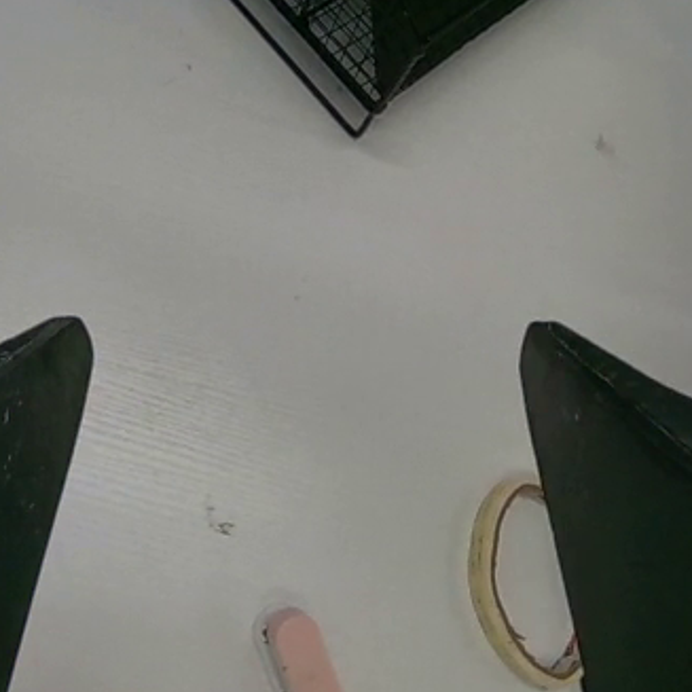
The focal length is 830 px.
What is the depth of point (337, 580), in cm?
42.8
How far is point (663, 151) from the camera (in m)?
0.586
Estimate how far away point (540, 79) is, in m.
0.579
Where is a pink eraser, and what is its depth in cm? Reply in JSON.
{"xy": [305, 676], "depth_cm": 37.6}
